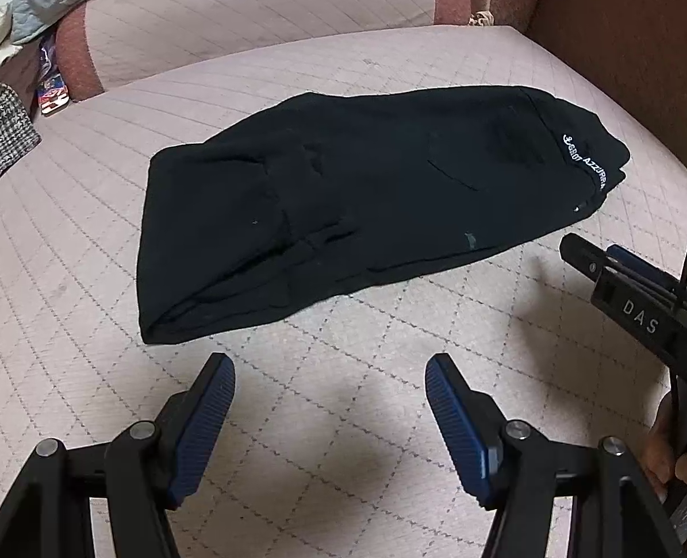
[request] Looking at this photo, would you say the surface at (399, 328) is nearer to the camera than the black pants located at (368, 200)?
[reply] yes
[request] Of the two, the quilted pink sofa seat located at (45, 350) and the surface at (440, 454), which is closest to the camera?
[reply] surface at (440, 454)
[request] Report the depth value at the surface at (79, 292). (Unit: inches) Roughly is fine. Digits only.
[reply] 9
